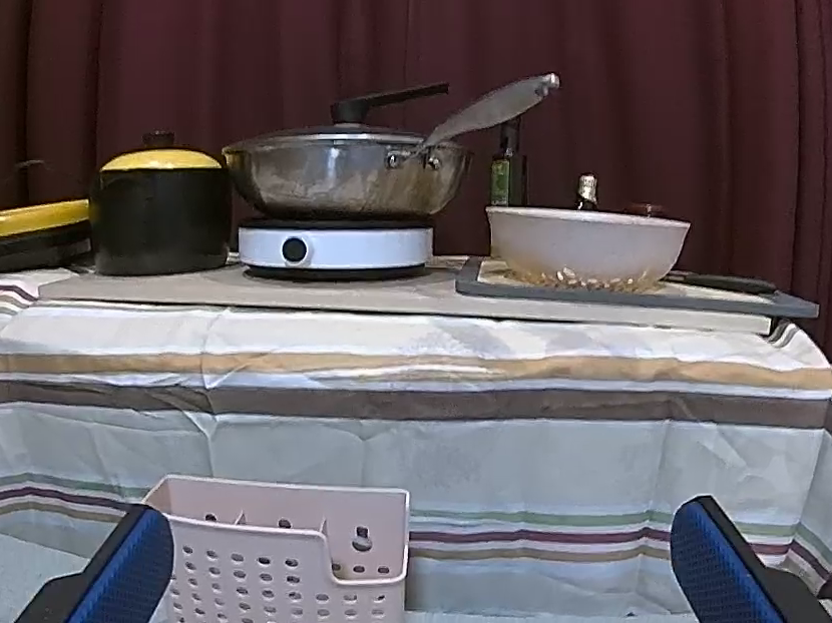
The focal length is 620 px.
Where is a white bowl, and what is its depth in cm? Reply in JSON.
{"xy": [550, 248], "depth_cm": 61.4}
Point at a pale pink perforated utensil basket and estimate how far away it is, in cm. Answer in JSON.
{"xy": [289, 579], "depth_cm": 38.8}
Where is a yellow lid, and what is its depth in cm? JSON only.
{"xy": [15, 221], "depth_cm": 73.4}
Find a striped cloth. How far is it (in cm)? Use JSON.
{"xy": [544, 452], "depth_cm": 55.7}
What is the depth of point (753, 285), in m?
0.693
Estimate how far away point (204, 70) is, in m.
1.054
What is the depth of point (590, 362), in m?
0.543
